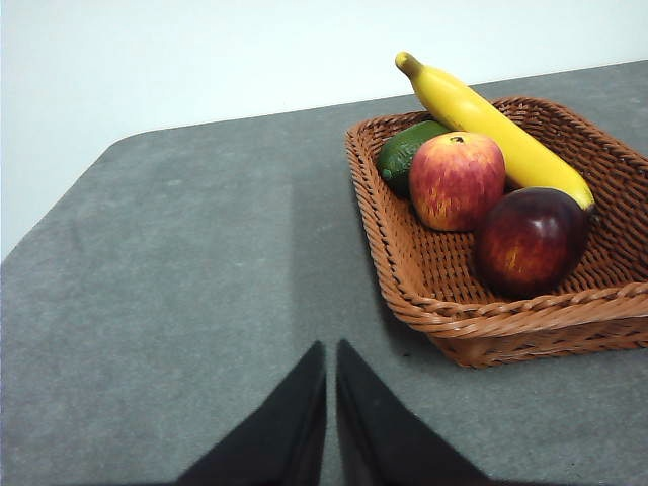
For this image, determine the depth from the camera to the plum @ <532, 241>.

10 inches

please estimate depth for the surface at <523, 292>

11 inches

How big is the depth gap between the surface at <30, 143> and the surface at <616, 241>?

15 inches

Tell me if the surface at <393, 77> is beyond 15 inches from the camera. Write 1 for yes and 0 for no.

1

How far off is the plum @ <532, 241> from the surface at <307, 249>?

7 inches

